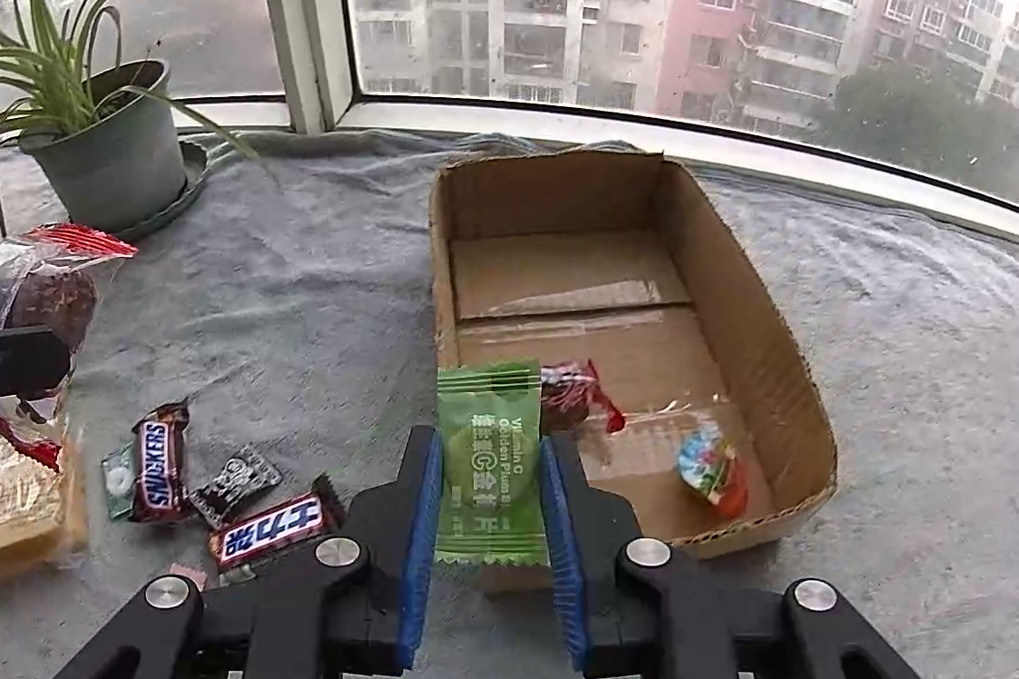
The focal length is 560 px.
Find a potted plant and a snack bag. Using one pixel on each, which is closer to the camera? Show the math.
Potted plant: pixel (100, 133), depth ≈ 33.6 cm
Snack bag: pixel (488, 404), depth ≈ 12.3 cm
Comparison: 12.3 < 33.6
Closer to the camera: snack bag
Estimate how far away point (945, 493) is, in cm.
24.0
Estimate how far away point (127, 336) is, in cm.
33.8
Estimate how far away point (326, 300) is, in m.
0.358
